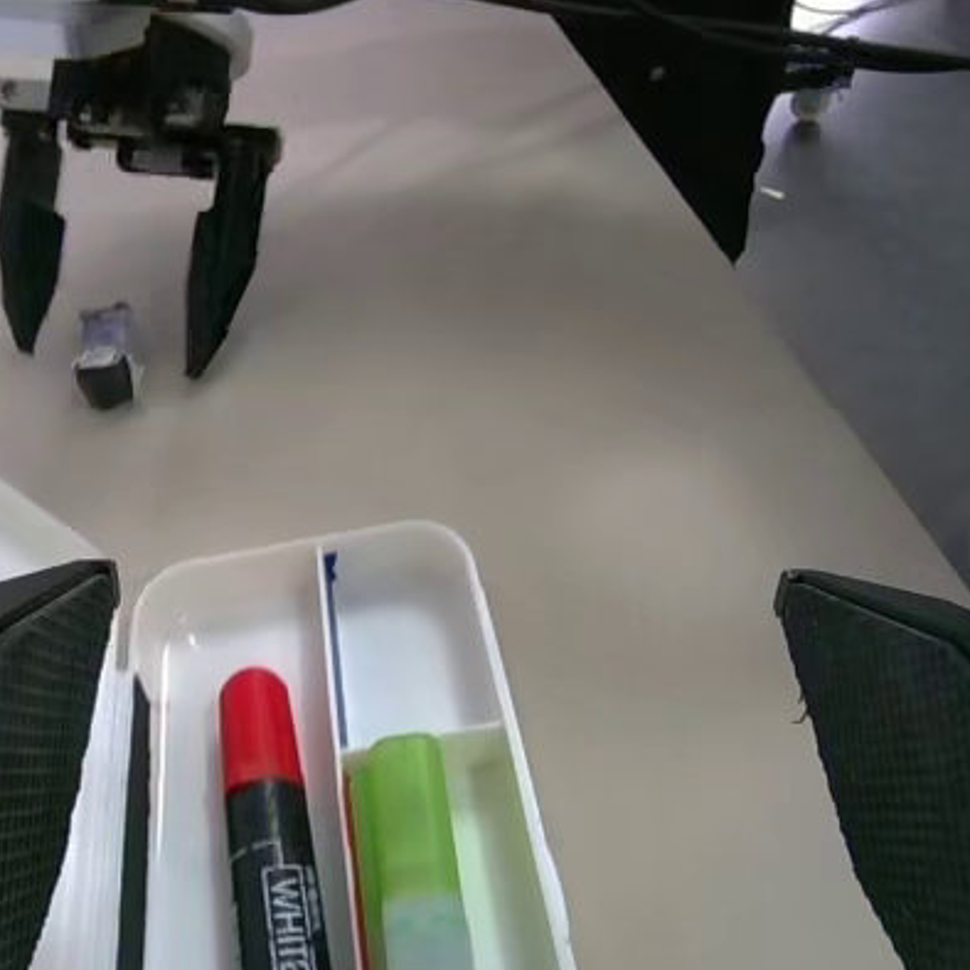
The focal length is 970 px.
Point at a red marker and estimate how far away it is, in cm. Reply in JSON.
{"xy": [284, 963], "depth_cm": 17.3}
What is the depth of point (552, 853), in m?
0.198
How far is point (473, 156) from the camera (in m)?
0.391
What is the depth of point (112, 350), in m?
0.311
